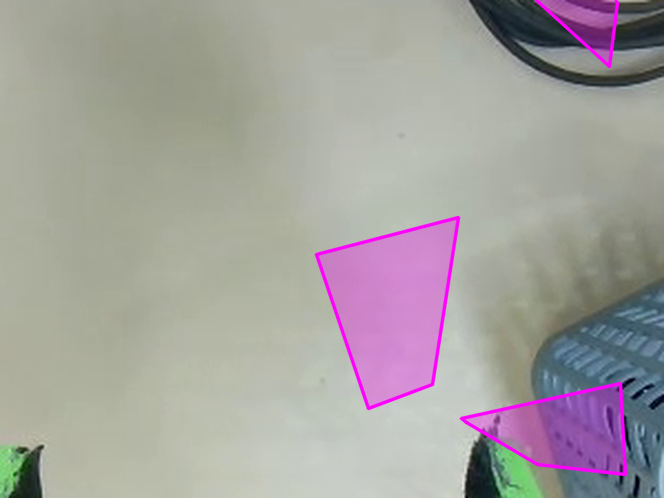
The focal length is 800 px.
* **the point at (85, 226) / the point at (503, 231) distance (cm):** 16.3
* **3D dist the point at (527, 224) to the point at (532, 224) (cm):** 0.2
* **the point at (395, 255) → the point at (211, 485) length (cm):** 11.6
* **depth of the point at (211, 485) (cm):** 30.6
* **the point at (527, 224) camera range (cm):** 31.5
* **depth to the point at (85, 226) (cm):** 29.3
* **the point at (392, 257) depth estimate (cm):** 30.9
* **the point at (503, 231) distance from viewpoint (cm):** 31.4
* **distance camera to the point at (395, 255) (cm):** 30.9
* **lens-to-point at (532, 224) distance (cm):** 31.5
